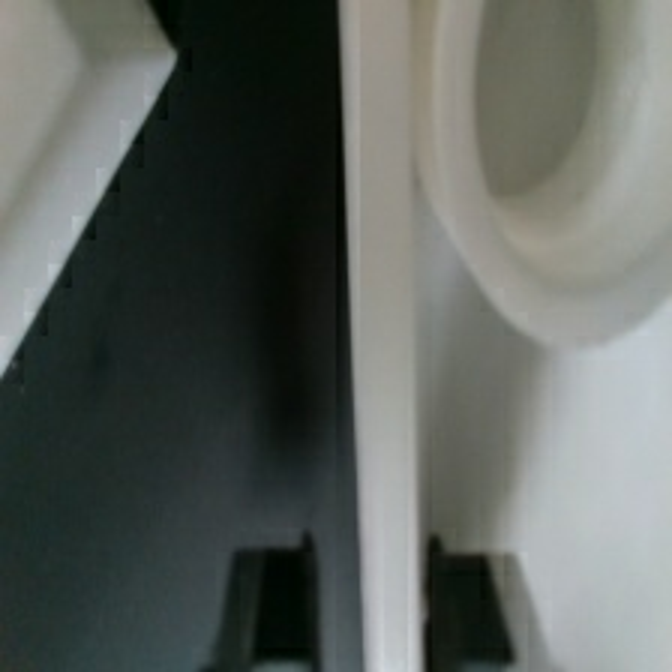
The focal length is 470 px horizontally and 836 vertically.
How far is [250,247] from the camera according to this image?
0.284 ft

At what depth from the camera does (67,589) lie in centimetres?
9.7

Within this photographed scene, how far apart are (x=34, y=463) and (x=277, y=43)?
65 millimetres

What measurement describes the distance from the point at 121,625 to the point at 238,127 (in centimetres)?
6.3

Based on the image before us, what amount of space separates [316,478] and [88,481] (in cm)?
4.5

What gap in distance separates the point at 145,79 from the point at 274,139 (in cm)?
2.1

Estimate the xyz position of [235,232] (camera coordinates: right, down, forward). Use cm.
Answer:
(-1.9, -1.0, 8.6)

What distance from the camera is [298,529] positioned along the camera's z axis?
92 millimetres

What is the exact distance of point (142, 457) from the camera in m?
0.093

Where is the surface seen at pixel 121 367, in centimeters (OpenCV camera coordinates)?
(-4.1, 0.4, 9.0)

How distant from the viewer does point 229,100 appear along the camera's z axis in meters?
0.082

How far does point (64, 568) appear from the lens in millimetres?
96

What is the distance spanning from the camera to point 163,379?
0.296 feet

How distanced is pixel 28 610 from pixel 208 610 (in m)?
0.037

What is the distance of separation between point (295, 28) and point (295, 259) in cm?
2.3

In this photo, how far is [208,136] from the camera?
0.083m

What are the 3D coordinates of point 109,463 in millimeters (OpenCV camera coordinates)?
(-45, 15, 93)

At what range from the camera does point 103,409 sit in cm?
9.1
